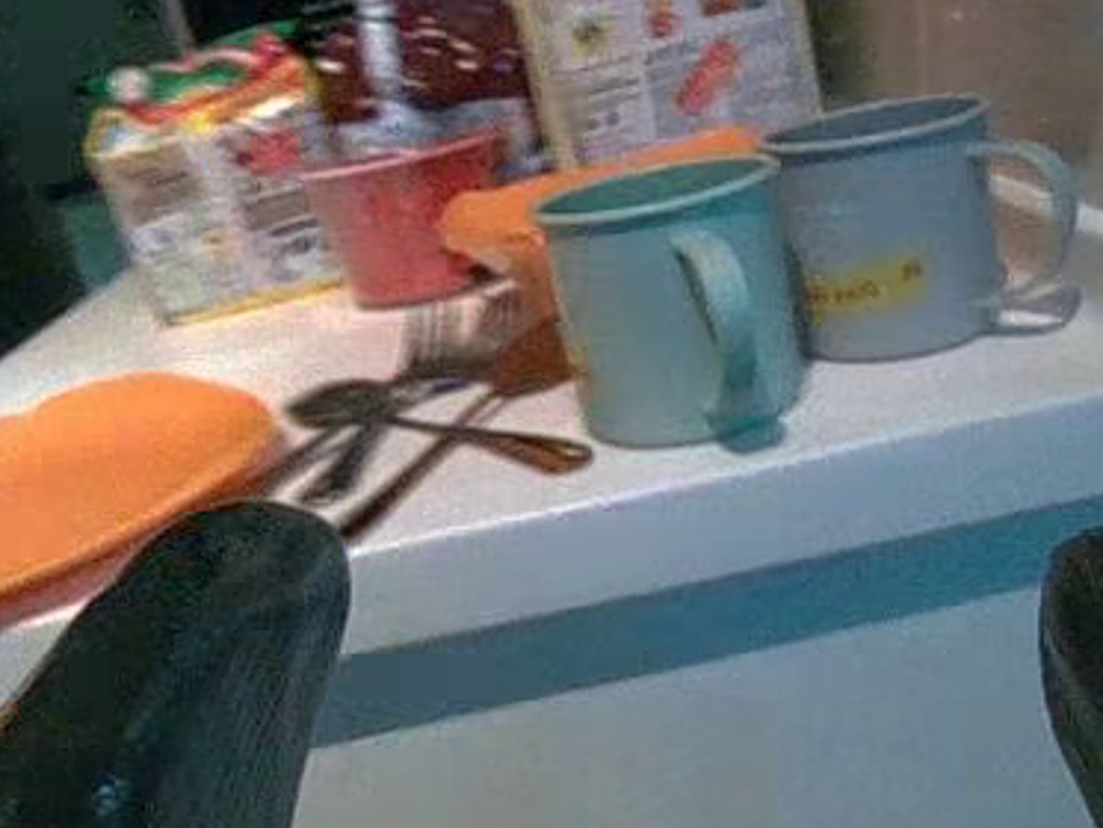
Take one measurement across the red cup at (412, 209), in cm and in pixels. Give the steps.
Physical size ≈ 8.1 cm
Opposite edges: (400, 151), (432, 296)
Size in the image = sqrt((432 - 400)^2 + (296 - 151)^2) = 148 px
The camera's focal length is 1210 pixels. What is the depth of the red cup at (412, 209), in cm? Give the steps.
Depth = focal length * physical size / size in the image = 1210 * 8.1 / 148 = 66.2 cm
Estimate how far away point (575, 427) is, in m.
0.44
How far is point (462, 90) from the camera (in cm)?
73.8
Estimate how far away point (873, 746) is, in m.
0.42
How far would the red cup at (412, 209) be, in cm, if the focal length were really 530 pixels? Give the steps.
Depth = focal length * physical size / size in the image = 530 * 8.1 / 148 = 29.0 cm
